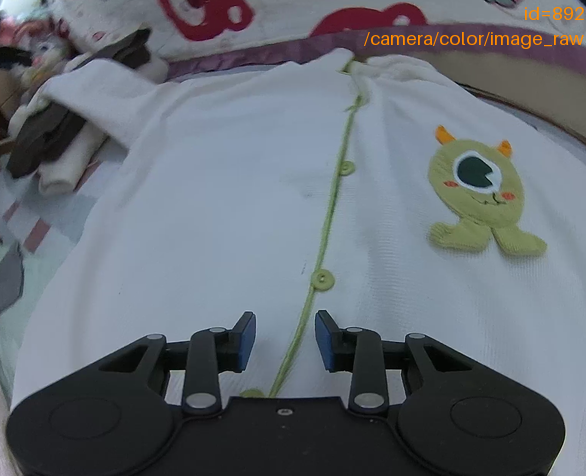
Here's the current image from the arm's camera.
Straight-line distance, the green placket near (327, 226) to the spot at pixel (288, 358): 98 millimetres.
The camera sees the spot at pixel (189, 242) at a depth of 221 millimetres.
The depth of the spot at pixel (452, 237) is 185 millimetres.
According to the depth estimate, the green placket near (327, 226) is 209 millimetres from the camera.
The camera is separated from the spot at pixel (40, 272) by 251 millimetres.
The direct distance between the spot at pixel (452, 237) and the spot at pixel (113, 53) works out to 612 millimetres.
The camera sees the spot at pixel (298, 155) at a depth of 255 millimetres.
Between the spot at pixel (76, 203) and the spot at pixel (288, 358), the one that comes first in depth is the spot at pixel (288, 358).
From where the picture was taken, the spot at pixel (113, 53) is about 379 millimetres away.
